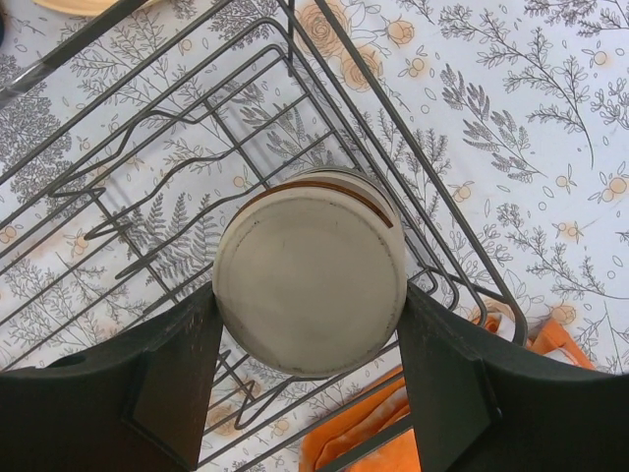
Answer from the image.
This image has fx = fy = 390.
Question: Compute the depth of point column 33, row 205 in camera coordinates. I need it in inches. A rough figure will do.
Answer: 12

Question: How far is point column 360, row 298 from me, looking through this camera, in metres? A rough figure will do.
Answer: 0.12

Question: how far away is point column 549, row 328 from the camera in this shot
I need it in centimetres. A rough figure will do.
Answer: 30

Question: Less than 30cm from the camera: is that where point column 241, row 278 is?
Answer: Yes

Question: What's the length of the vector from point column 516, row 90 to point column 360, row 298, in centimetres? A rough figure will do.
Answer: 24

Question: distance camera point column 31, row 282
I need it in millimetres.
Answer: 320

